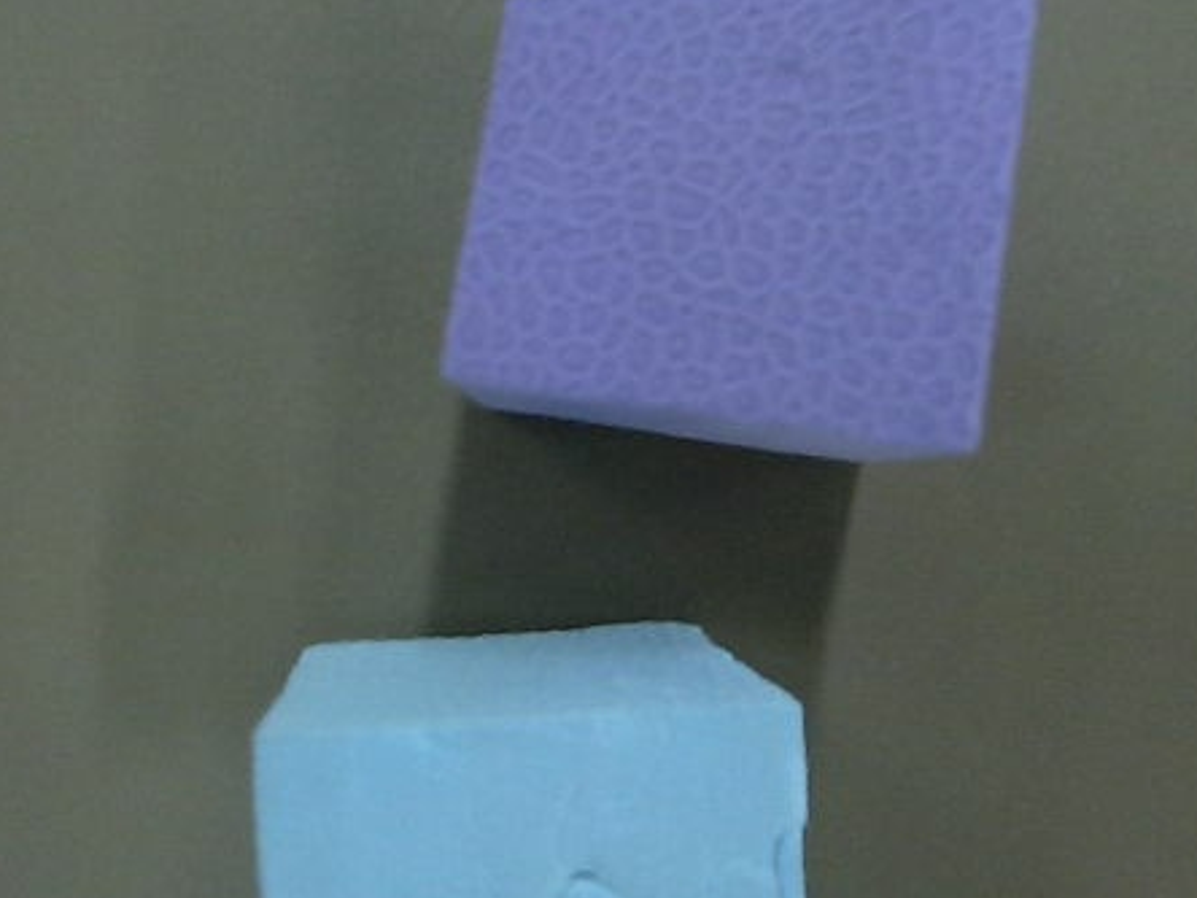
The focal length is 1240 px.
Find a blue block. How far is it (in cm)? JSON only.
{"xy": [575, 794], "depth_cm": 12.4}
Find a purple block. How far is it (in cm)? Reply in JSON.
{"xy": [737, 235], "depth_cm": 14.0}
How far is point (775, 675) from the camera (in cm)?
19.5
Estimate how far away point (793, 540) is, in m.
0.197
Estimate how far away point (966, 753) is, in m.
0.193
